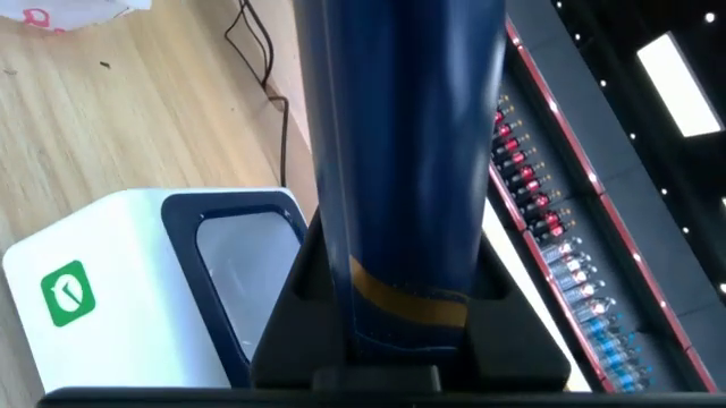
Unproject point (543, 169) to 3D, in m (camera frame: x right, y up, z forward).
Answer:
(0.916, 0.178, 1.866)

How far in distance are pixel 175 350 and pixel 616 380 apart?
2278 mm

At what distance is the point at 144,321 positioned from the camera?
10.9 cm

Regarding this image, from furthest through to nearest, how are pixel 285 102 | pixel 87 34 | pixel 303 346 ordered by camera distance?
pixel 285 102 > pixel 87 34 > pixel 303 346

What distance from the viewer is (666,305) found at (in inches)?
67.72

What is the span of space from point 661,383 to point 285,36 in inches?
92.42

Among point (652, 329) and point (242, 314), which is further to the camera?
point (652, 329)

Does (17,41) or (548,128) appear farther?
(548,128)

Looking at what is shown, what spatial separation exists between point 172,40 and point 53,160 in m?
0.196

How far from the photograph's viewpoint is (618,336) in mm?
1816

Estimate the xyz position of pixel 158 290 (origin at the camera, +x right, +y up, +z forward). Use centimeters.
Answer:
(-6.1, -2.6, 11.1)

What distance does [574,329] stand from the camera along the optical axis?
71.03 inches

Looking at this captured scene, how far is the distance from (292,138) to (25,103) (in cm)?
31.3

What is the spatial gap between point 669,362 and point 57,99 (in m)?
2.456

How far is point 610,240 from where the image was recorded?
1813mm

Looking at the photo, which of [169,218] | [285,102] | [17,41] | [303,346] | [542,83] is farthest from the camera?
[542,83]

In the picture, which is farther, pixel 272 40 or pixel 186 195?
pixel 272 40

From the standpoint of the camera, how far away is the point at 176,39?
32.9 centimetres

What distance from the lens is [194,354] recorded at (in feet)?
0.364

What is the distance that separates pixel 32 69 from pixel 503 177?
1887 millimetres

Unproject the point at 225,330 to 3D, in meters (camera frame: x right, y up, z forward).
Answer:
(-0.046, -0.042, 0.124)

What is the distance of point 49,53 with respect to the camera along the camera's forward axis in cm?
19.8

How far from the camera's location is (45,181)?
0.544ft
